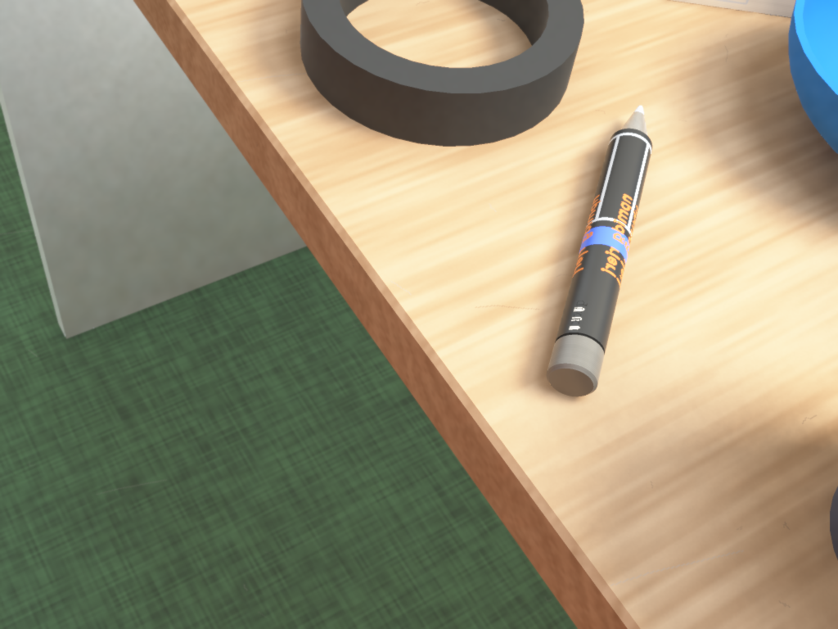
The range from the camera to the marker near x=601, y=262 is 32.7 cm.
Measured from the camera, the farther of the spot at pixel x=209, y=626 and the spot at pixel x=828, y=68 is the spot at pixel x=209, y=626.
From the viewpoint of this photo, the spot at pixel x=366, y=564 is 92.6 cm away.
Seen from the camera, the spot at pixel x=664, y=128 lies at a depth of 39.0 cm.
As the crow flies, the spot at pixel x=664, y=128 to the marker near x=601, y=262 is 8.8 cm.
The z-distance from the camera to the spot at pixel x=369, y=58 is 35.9 cm.
